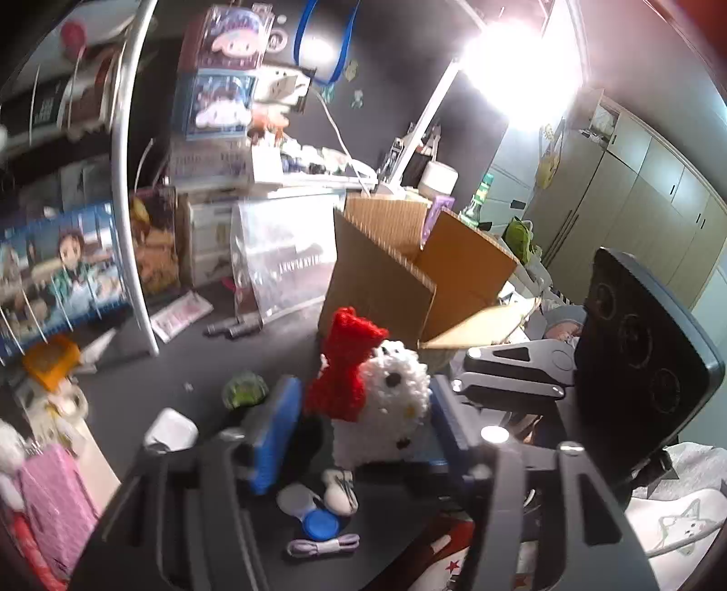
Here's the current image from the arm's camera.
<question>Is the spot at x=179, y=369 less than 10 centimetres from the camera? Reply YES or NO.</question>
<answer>NO</answer>
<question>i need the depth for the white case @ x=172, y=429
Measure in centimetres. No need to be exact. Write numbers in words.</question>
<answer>Nineteen centimetres</answer>
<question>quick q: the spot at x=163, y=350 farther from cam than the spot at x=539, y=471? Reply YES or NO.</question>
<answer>YES</answer>
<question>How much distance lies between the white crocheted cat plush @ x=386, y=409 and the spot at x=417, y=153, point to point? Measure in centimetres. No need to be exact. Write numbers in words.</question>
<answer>Seventy centimetres</answer>
